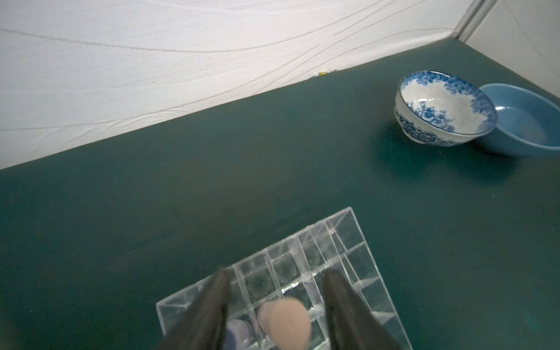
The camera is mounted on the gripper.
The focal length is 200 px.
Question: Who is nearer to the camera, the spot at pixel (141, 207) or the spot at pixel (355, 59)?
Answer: The spot at pixel (141, 207)

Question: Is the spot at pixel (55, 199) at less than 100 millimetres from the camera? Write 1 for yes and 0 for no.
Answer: 0

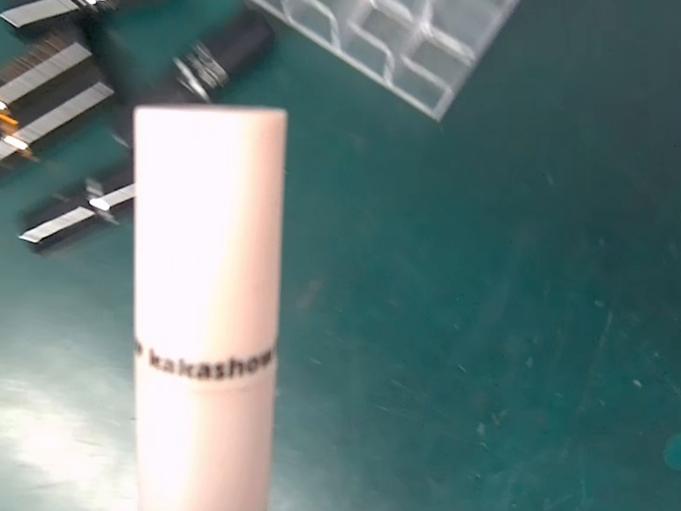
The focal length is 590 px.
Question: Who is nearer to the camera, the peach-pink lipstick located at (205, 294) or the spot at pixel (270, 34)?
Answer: The peach-pink lipstick located at (205, 294)

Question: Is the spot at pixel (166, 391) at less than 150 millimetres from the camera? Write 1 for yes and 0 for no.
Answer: 1

